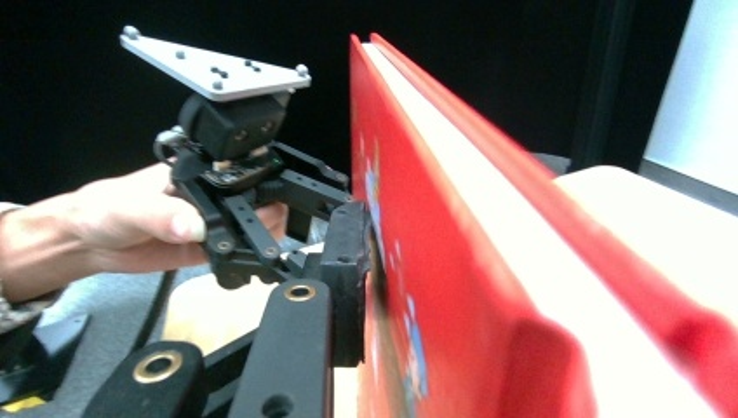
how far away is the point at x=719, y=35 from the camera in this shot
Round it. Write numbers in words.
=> One hundred twenty-four centimetres.
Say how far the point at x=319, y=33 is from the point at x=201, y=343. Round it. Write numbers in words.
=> One hundred eight centimetres.
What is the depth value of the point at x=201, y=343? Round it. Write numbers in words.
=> Thirty-five centimetres.
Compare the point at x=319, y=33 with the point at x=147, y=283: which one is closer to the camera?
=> The point at x=319, y=33.
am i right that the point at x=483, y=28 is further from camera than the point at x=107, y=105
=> Yep.
